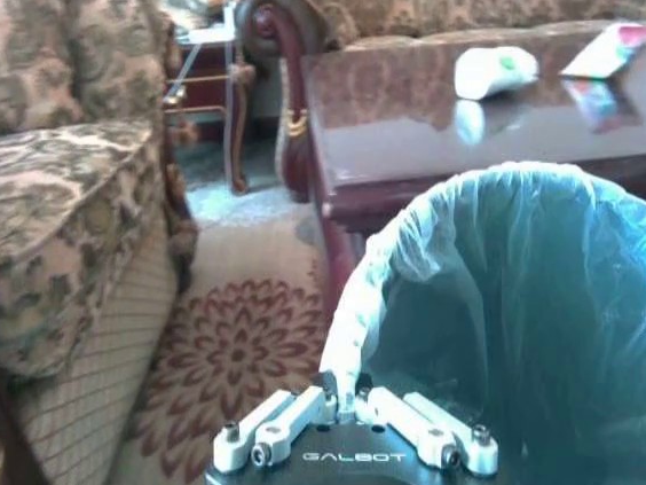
What is the true 3D distance from the spot at (x=549, y=261) to the spot at (x=167, y=290)?
100.7 centimeters

Find which of the spot at (x=24, y=442) and the spot at (x=549, y=261) lies farther from the camera.
The spot at (x=24, y=442)

Determine the additional camera distance of the spot at (x=167, y=290) over the spot at (x=611, y=154).
66.6 centimeters

In this image, is the spot at (x=565, y=252) over 44 centimeters away from the camera?
No

